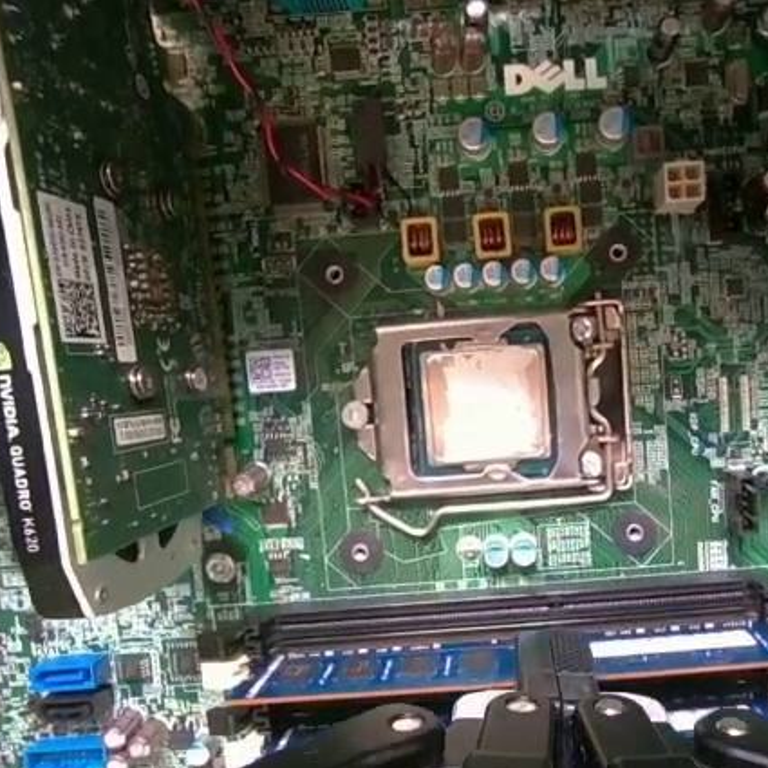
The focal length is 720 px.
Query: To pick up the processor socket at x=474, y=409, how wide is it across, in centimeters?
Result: 5.1
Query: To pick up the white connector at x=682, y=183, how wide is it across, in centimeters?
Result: 1.2
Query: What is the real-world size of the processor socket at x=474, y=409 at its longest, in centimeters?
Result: 7.3
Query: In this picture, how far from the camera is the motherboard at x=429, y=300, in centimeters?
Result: 18.8
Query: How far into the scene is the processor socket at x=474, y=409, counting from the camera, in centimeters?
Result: 18.8
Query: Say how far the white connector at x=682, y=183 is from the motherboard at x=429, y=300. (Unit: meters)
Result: 0.070
